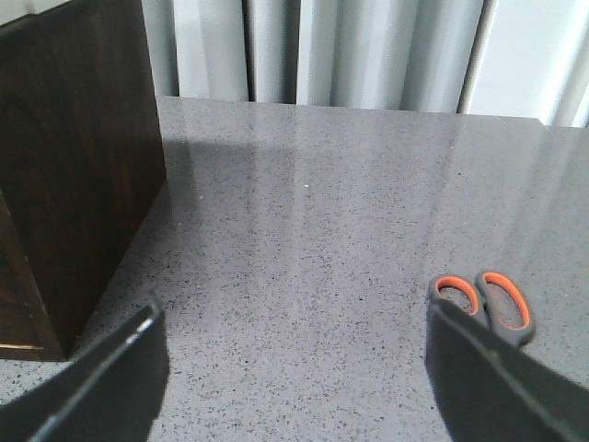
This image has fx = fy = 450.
### Along the direction of approach, how far does the scissors located at 485,312 lie ahead of the tips, in inches?
8.2

### How should I move, left or right, to get my gripper in line with the scissors located at 485,312?
right

